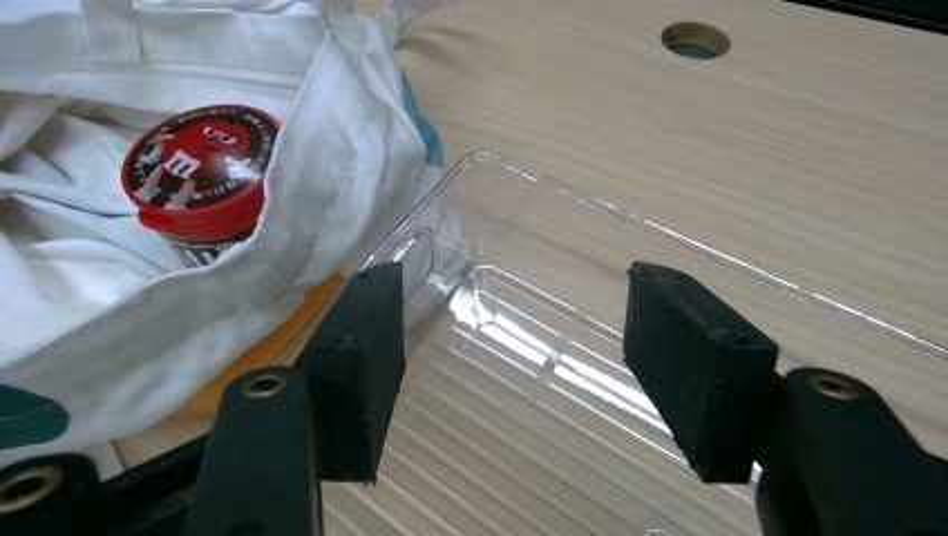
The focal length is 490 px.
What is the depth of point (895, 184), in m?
0.274
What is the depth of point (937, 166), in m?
0.280
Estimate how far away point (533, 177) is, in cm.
28.9
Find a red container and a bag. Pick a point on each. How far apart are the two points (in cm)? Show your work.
Red container: pixel (200, 159), depth ≈ 18.9 cm
Bag: pixel (126, 324), depth ≈ 12.7 cm
Gap in the image plane ≈ 5.9 cm
Depth gap = 18.9 − 12.7 = 6.2 cm
Total distance = √(gap in the image plane² + depth gap²) = √(5.9² + 6.2²) = 8.6 cm
